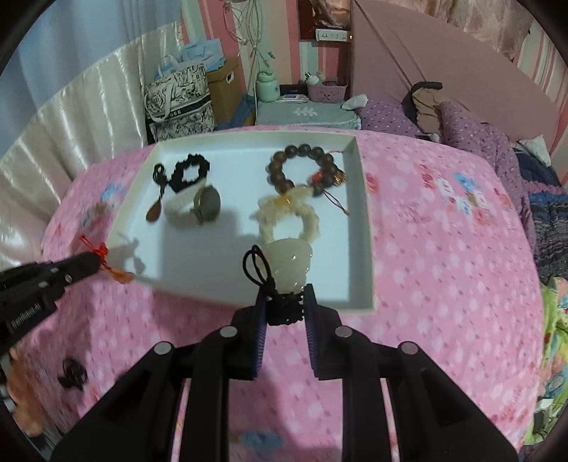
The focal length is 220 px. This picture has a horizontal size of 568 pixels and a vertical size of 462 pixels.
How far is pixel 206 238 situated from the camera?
0.839 feet

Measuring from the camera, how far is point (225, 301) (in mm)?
211

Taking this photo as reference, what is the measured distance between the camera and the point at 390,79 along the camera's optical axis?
28.93 inches

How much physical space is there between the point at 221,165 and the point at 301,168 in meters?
0.121

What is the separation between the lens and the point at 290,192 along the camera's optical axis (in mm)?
244

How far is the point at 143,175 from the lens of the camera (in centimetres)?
29.1

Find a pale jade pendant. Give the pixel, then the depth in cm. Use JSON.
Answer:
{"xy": [289, 264], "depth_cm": 12.6}

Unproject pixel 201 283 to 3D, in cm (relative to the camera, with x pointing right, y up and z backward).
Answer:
(-9.4, -5.6, -23.0)

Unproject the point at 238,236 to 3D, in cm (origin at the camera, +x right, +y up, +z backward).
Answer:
(-5.4, -0.3, -25.4)

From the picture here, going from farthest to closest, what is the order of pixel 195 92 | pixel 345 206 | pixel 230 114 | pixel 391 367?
pixel 230 114 → pixel 195 92 → pixel 345 206 → pixel 391 367

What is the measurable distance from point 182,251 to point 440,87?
122.9cm

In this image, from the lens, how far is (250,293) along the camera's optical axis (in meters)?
0.222

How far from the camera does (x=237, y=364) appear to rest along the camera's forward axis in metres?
0.062

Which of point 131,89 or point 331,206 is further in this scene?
point 131,89

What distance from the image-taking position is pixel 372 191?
0.875ft

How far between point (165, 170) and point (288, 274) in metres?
0.313

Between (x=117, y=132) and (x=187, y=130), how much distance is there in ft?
0.968

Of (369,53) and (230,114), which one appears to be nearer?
(369,53)
